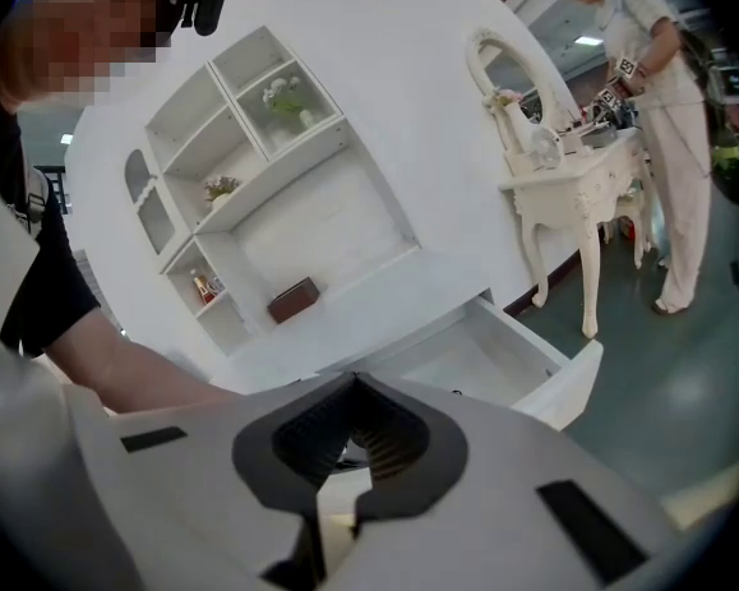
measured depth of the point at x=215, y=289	77 centimetres
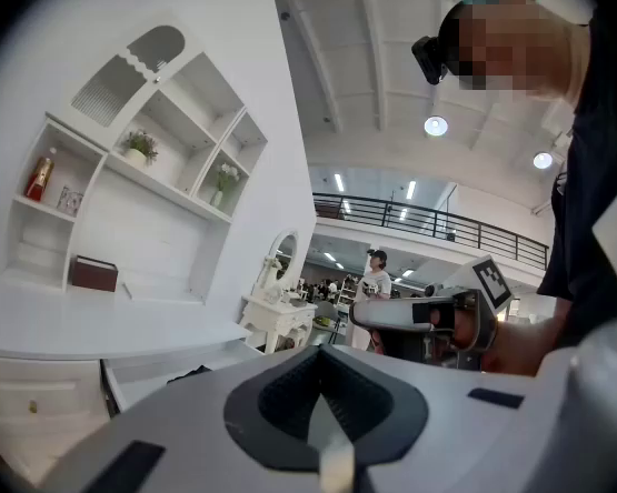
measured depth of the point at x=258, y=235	155 centimetres
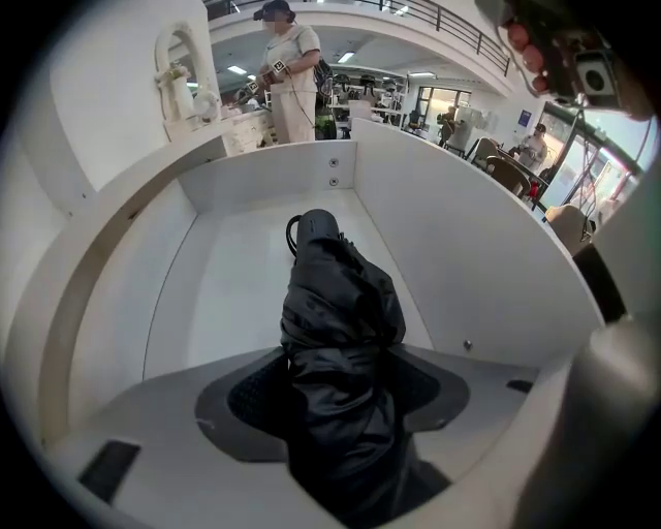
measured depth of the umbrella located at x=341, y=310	9 centimetres
